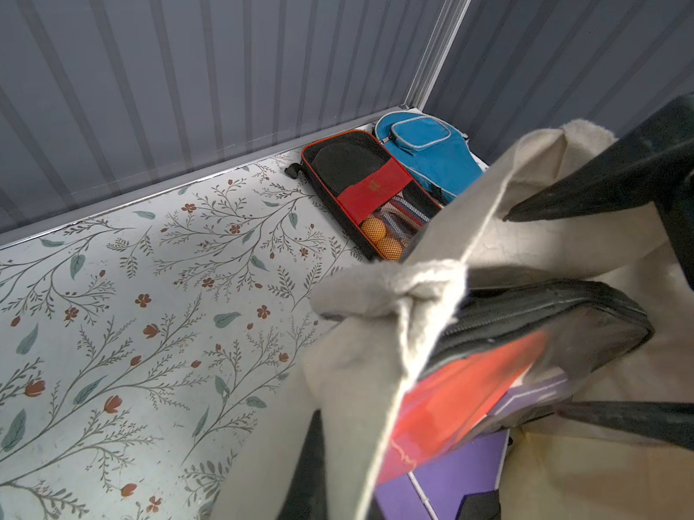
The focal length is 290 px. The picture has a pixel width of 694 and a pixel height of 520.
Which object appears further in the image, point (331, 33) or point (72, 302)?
point (331, 33)

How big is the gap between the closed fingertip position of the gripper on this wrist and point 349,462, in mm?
32

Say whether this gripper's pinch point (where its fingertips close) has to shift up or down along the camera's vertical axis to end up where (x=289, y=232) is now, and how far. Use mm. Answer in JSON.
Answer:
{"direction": "up", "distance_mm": 89}

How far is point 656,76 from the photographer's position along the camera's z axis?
1.615 ft

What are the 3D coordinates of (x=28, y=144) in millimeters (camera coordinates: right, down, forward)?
(-363, -123, 307)

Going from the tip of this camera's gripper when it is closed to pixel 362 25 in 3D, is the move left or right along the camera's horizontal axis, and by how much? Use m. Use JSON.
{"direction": "right", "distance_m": 0.032}

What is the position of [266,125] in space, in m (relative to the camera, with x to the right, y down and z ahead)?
(-0.145, -0.226, 0.513)

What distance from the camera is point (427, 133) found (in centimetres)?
61.7

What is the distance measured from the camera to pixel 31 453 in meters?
0.243

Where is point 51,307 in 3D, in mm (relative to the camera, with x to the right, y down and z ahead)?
(-331, 49, 305)

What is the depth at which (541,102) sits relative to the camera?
610 millimetres

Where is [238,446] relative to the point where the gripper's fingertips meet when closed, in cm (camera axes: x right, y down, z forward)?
(-10.3, 12.5, 19.2)

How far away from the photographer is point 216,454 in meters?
0.280

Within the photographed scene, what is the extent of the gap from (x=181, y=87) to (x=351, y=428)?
454 millimetres

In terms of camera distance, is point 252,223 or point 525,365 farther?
point 252,223

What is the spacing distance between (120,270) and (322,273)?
10.09 inches

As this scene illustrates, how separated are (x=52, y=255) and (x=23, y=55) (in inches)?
7.86

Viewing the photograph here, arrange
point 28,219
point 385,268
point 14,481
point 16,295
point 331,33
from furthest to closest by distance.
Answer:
1. point 331,33
2. point 28,219
3. point 16,295
4. point 14,481
5. point 385,268

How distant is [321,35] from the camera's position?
1.526 feet

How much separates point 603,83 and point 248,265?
2.190ft

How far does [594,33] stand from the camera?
1.703 feet

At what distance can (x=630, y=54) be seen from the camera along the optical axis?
1.645 feet

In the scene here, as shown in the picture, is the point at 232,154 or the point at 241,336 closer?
the point at 241,336

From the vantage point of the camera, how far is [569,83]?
56.8 cm

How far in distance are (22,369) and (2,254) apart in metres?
0.146

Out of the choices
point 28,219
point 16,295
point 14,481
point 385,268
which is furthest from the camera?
point 28,219

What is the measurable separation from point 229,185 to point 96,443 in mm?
345
